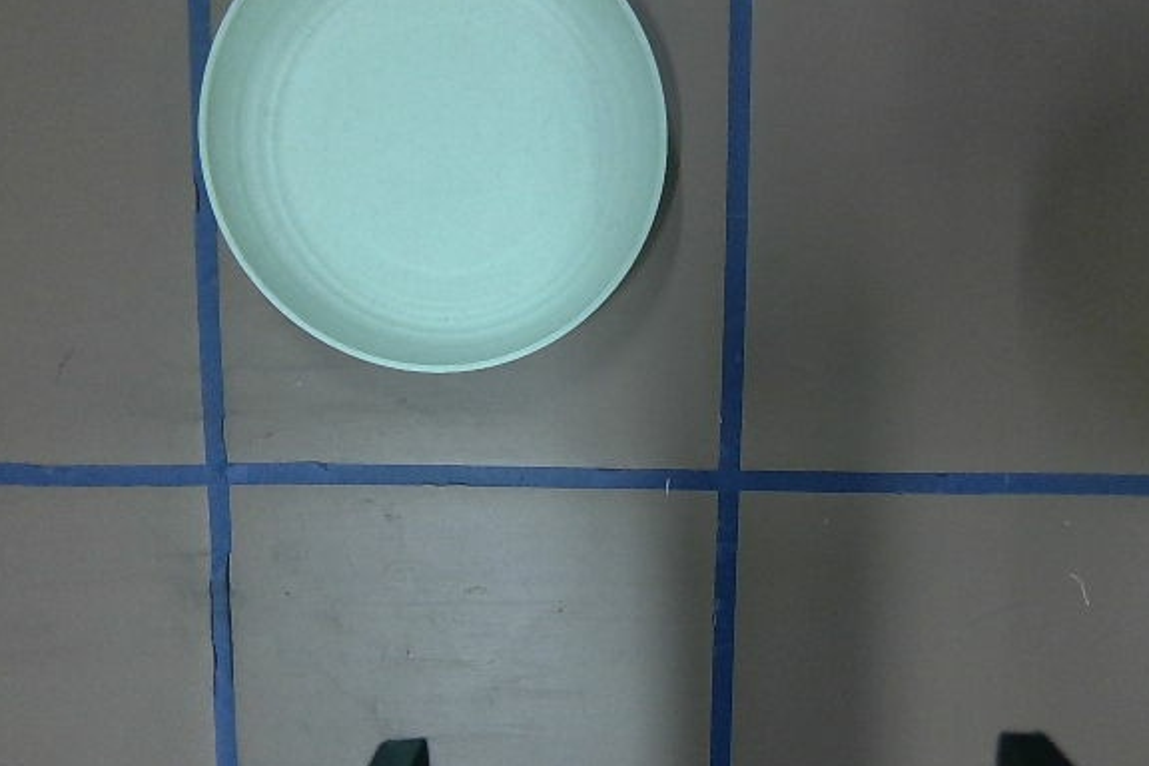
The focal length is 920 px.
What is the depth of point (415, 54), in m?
0.411
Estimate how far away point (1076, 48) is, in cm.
41.3
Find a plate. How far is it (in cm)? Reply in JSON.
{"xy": [433, 118], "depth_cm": 41.5}
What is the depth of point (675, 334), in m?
0.430
